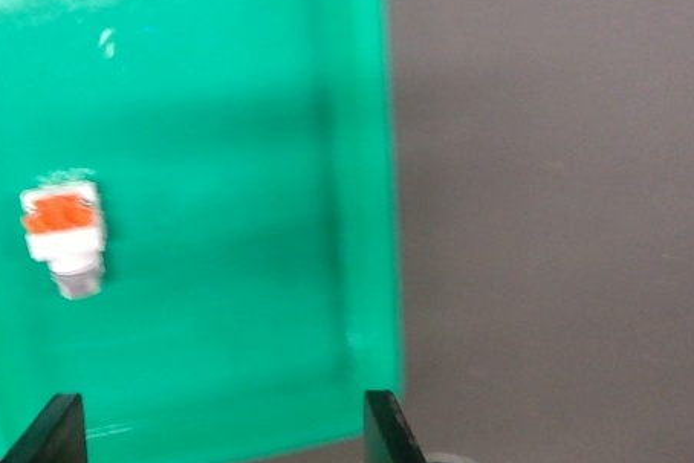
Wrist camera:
jaw tip to the green tray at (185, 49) distance (metres):
0.223
